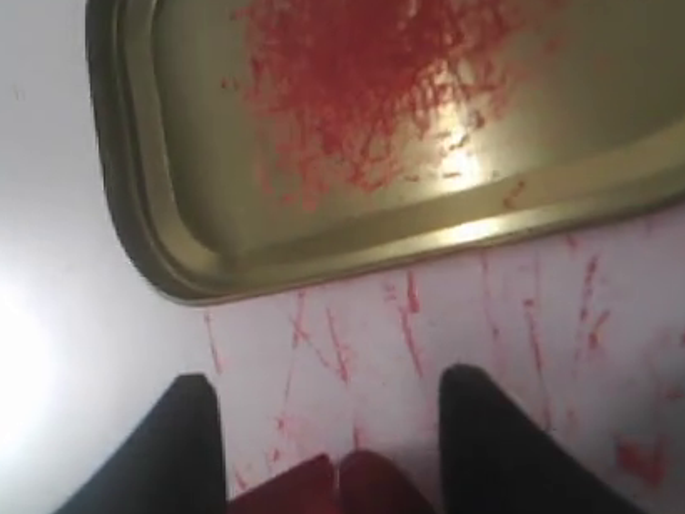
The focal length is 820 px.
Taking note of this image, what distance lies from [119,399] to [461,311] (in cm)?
9.2

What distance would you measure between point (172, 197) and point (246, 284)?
30 mm

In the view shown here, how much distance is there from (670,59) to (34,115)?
15.4 centimetres

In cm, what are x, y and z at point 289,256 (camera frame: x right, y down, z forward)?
(-1.0, 0.0, 15.9)

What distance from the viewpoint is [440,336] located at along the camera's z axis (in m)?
0.14

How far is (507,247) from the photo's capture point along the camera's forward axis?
0.13 metres

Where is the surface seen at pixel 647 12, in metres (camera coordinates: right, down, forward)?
(0.044, -0.035, 0.120)

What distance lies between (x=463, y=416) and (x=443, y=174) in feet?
0.16

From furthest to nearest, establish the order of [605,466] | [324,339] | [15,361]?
[15,361], [324,339], [605,466]

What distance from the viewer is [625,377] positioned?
123 mm

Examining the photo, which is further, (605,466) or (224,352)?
(224,352)

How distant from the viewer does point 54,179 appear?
20.4cm

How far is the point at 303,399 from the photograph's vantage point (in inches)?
6.20

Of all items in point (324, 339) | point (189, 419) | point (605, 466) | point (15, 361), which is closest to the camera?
point (189, 419)

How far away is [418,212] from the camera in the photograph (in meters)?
0.14

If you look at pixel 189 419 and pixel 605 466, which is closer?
pixel 189 419

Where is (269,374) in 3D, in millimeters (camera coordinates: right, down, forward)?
(-14, 23, 163)

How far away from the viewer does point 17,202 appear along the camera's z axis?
213 millimetres

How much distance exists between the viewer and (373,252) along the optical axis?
0.15 metres

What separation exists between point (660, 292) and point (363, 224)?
5.2 centimetres

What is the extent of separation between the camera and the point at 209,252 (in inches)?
6.81

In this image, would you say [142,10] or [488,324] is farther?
[142,10]

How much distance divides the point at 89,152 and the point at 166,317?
0.153ft
